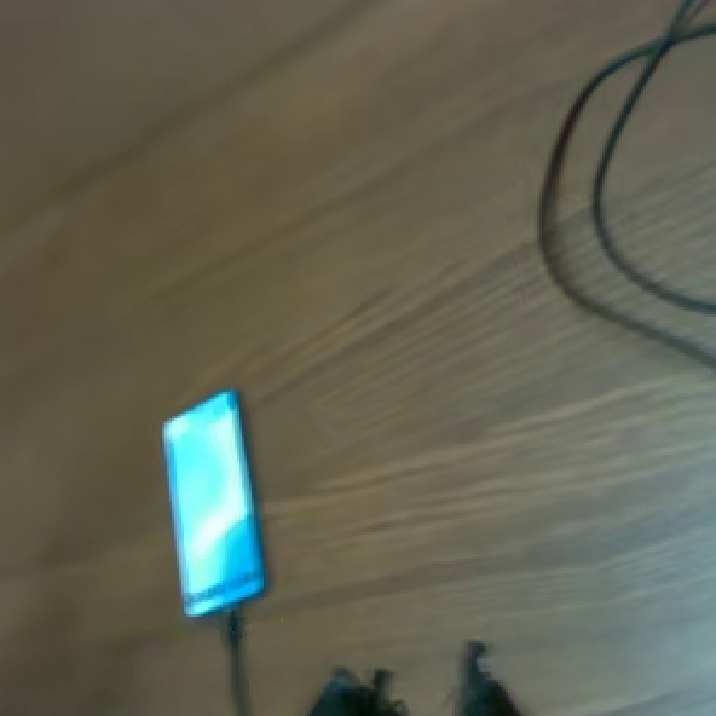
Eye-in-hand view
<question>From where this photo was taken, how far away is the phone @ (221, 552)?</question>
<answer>approx. 56.3 centimeters</answer>
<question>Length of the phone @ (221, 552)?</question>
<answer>approx. 15.7 centimeters</answer>
